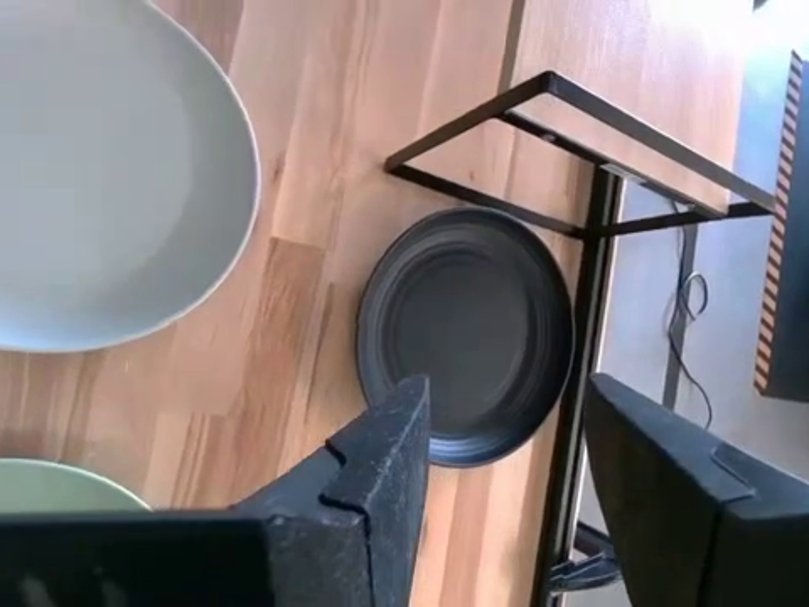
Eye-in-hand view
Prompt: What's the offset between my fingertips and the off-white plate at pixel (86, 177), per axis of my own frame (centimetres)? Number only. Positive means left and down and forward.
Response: (+22.0, -1.6, +21.1)

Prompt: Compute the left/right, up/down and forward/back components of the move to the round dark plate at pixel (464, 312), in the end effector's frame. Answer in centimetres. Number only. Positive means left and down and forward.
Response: (+0.9, +10.4, +31.0)

